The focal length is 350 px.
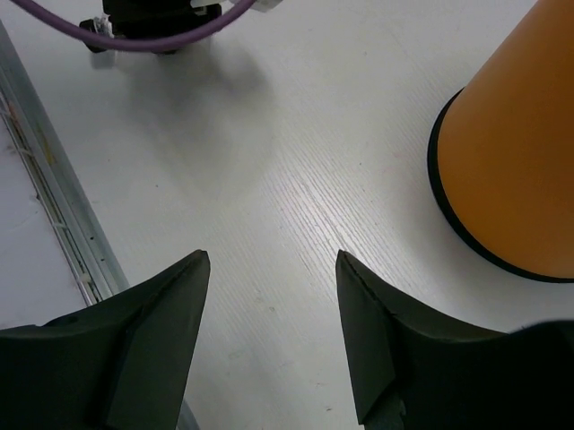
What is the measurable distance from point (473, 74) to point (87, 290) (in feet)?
1.521

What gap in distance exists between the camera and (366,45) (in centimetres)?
39.9

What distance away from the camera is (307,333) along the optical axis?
323mm

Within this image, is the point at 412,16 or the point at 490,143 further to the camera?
the point at 412,16

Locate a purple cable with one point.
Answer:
(160, 44)

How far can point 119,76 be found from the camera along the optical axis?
391mm

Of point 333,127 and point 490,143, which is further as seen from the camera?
point 333,127

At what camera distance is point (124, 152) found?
0.368 metres

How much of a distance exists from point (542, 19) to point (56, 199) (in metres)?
0.428

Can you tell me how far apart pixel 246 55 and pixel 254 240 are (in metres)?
0.214

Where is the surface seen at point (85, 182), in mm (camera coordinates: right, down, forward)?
(-209, -40, 361)

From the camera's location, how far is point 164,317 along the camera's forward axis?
3.77 inches

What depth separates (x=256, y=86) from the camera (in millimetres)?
386

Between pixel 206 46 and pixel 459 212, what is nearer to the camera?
pixel 459 212

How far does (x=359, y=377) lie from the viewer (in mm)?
109

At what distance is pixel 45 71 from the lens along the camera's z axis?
0.394 meters

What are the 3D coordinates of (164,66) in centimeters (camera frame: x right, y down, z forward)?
(-13.9, -17.4, 39.4)

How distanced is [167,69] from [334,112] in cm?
19.4
